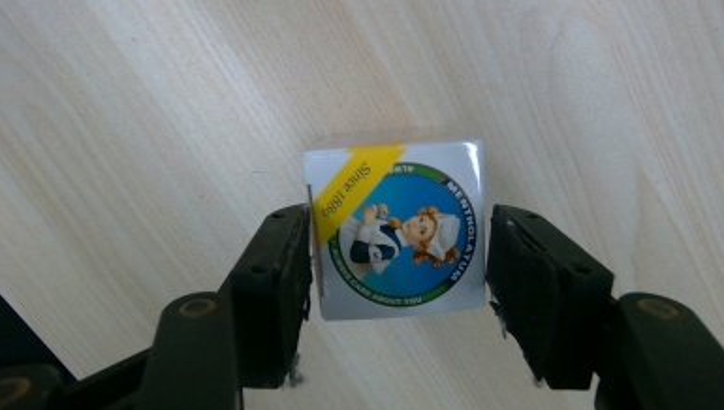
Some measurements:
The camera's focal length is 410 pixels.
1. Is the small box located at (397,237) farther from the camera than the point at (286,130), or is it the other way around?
The point at (286,130).
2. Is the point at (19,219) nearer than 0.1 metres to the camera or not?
No.
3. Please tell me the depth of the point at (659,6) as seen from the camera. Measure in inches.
5.8 inches.
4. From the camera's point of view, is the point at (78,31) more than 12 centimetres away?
Yes.
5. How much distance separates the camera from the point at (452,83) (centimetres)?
15.4 centimetres.
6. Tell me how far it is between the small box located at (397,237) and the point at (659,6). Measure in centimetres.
13.8 centimetres.
